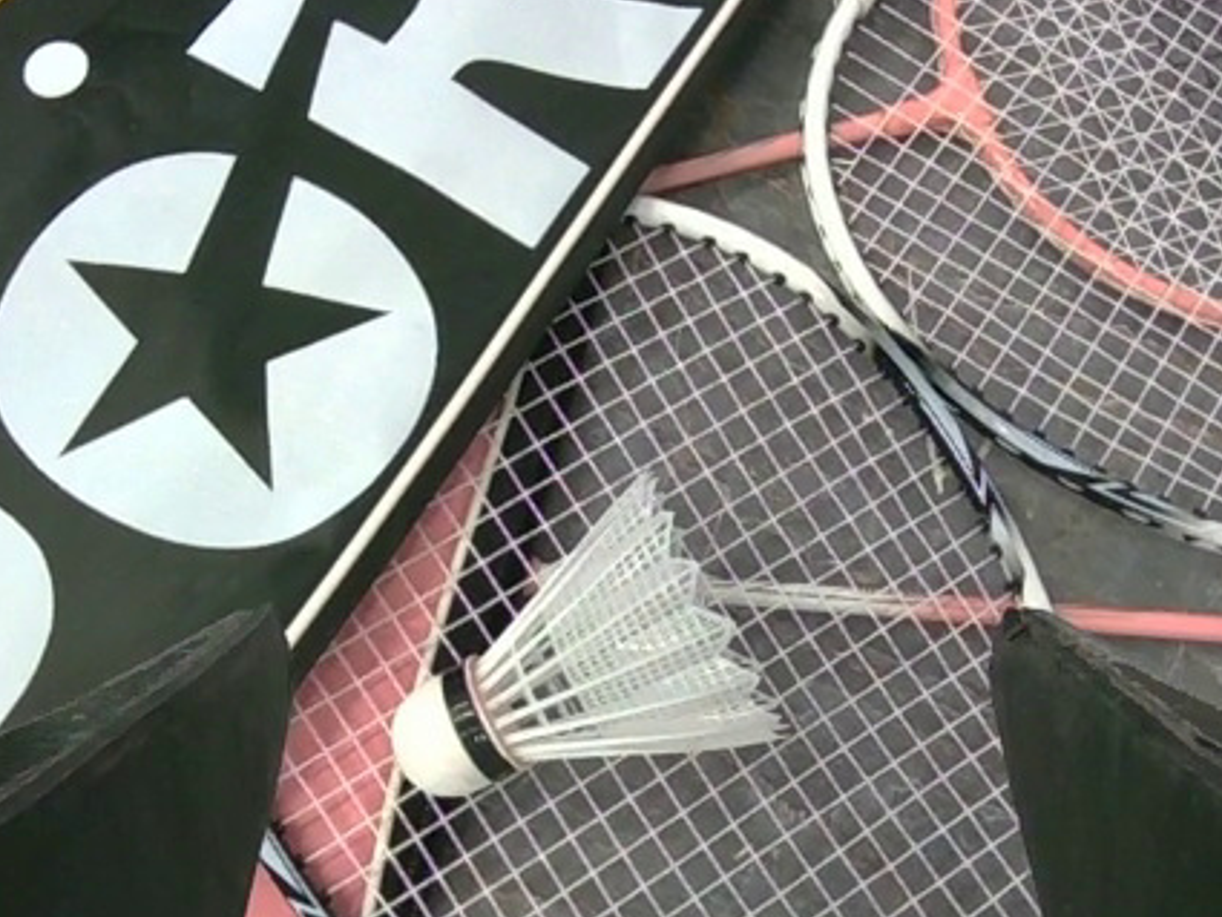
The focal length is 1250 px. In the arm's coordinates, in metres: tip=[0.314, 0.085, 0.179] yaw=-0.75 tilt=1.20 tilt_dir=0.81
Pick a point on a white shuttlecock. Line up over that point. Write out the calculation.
White shuttlecock: at (611, 676)
Where the gripper would land: (618, 740)
Gap right in the picture: about -0.002 m
Gap up in the picture: about 0.012 m
Picture right, in the arm's axes = (cos(yaw), sin(yaw)) = (cos(-0.75), sin(-0.75)) = (0.732, -0.682)
Picture up, in the arm's axes = (-sin(yaw), cos(yaw)) = (0.682, 0.732)
Move = gap right * picture right + gap up * picture up = -0.002 * (0.732, -0.682) + 0.012 * (0.682, 0.732) = (0.007, 0.010) m
New position = tip + move = (0.314, 0.085) + (0.007, 0.010) = (0.321, 0.095) m
Distance to move = sqrt(0.007^2 + 0.010^2) = 0.012 m
Lined up before the move (within 0.02 m)? 0.012 < 0.02, so yes
